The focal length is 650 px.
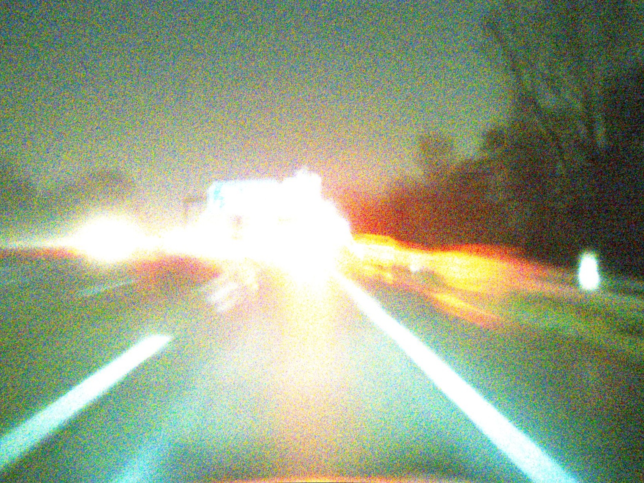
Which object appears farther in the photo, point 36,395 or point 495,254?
point 495,254

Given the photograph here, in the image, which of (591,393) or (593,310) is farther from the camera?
(593,310)

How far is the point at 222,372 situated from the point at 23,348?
10.7 feet

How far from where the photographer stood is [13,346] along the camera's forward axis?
907cm

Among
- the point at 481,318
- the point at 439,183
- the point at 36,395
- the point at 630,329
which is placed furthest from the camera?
the point at 439,183

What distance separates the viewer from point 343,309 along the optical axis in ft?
46.2

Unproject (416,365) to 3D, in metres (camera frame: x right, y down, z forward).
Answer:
(1.18, 1.46, 8.07)

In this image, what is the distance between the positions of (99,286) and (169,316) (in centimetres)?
766

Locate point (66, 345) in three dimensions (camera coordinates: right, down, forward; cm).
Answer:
(-356, 139, 904)

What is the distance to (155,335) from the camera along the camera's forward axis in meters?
9.86

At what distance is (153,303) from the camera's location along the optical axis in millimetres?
15230

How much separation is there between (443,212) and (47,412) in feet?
111

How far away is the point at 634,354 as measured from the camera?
9.08 metres

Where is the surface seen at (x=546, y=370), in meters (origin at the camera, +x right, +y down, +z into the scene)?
(2.75, 1.50, 7.99)

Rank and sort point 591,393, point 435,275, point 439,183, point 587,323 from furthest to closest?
point 439,183
point 435,275
point 587,323
point 591,393

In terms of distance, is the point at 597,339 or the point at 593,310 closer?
the point at 597,339

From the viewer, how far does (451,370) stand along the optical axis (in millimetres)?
7652

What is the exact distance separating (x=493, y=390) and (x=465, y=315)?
7011mm

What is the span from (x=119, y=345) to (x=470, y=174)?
30.2 metres

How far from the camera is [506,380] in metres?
7.09

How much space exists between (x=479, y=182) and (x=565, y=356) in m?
29.2

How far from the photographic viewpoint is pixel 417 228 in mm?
38319

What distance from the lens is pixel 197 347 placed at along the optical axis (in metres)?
9.18
